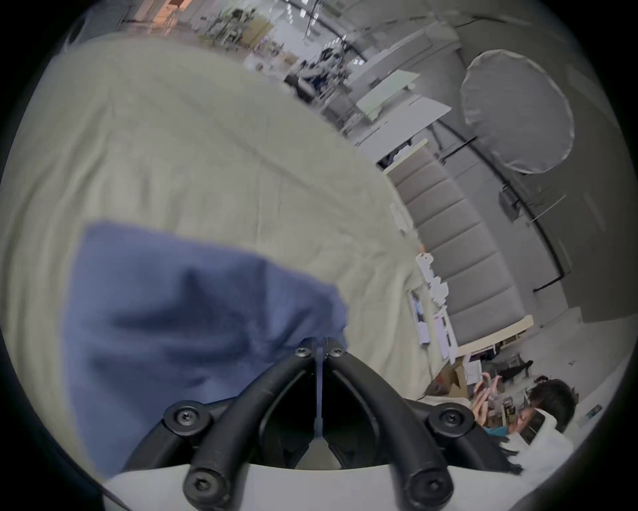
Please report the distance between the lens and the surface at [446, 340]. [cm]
53.2
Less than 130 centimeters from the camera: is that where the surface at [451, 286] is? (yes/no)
Yes
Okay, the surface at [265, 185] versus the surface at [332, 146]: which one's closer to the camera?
surface at [265, 185]
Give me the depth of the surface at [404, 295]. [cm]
41.8
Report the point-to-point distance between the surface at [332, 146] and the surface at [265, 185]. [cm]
46.5
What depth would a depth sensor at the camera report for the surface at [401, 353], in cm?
29.3
